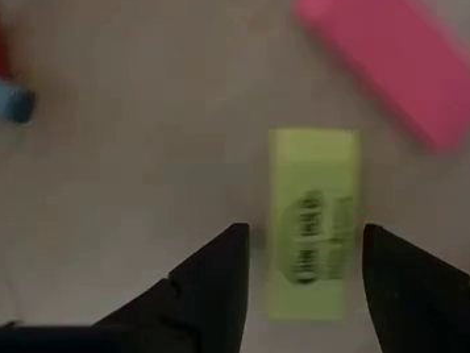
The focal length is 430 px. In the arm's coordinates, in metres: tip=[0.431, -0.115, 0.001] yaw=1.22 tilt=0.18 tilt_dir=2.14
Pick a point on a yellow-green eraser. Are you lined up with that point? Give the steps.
Yellow-green eraser: at (311, 221)
Spot straight below the gripper: (308, 243)
Offset right in the image ≈ 0.000 m
Offset up in the image ≈ 0.005 m
Image right, in the arm's axes = (cos(yaw), sin(yaw)) = (cos(1.22), sin(1.22)) = (0.344, 0.939)
Image up, in the arm's axes = (-sin(yaw), cos(yaw)) = (-0.939, 0.344)
Move = offset right × image right + offset up × image up = 0.000 × (0.344, 0.939) + 0.005 × (-0.939, 0.344) = (-0.005, 0.002) m
Goal = tip + move = (0.431, -0.115) + (-0.005, 0.002) = (0.426, -0.113) m
Distance to move = √((-0.005)² + 0.002²) = 0.005 m
Lined up (within 0.02 m)? 0.005 < 0.02, so yes
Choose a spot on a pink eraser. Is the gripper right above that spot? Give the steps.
Pink eraser: at (398, 46)
Spot straight below the gripper: (308, 243)
Offset right in the image ≈ 0.019 m
Offset up in the image ≈ 0.050 m
Image right, in the arm's axes = (cos(yaw), sin(yaw)) = (cos(1.22), sin(1.22)) = (0.344, 0.939)
Image up, in the arm's axes = (-sin(yaw), cos(yaw)) = (-0.939, 0.344)
Move = offset right × image right + offset up × image up = 0.019 × (0.344, 0.939) + 0.050 × (-0.939, 0.344) = (-0.040, 0.035) m
Goal = tip + move = (0.431, -0.115) + (-0.040, 0.035) = (0.391, -0.080) m
Distance to move = √((-0.040)² + 0.035²) = 0.053 m
Lined up (within 0.02 m)? 0.053 ≥ 0.02, so no
